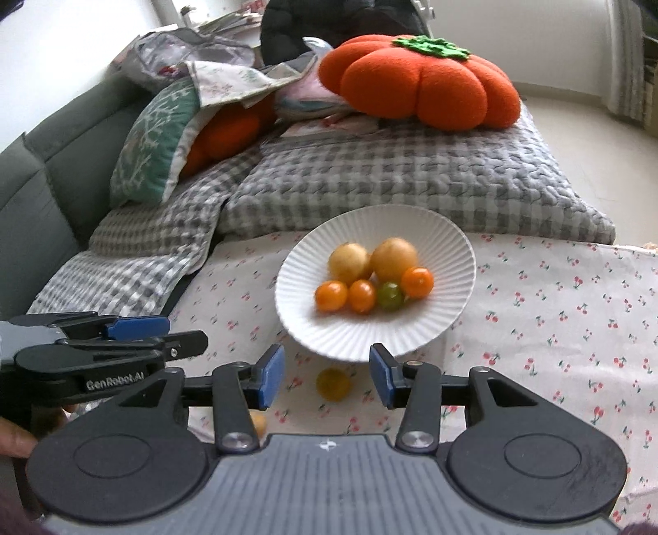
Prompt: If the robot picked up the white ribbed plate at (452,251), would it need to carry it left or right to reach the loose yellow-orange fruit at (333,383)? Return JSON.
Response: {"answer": "left"}

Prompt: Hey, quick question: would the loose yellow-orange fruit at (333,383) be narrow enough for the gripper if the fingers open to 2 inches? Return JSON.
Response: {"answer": true}

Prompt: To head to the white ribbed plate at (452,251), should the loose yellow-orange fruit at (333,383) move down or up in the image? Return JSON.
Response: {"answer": "up"}

